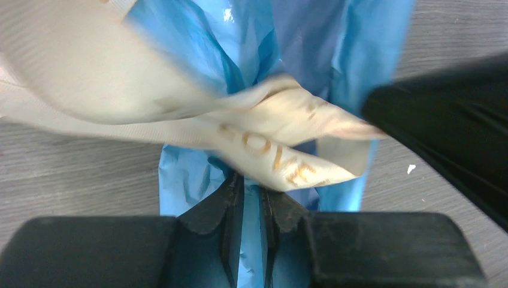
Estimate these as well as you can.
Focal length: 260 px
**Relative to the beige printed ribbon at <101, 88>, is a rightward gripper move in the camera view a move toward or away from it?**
away from

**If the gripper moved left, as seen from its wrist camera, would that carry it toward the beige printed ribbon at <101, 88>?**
yes

